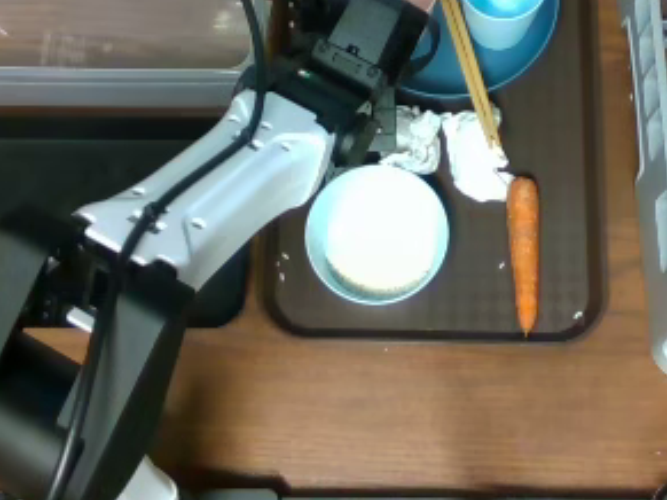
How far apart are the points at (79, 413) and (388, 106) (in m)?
0.42
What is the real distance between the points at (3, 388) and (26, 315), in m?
0.05
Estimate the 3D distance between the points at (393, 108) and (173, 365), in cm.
37.6
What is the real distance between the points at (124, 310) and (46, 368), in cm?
6.1
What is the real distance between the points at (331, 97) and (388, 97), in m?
0.18
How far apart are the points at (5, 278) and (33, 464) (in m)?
0.08
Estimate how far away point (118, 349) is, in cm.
44.3
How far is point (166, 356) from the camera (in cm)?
45.9
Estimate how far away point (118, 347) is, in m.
0.44
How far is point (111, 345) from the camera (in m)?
0.44
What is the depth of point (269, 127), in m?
0.59
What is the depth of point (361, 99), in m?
0.65
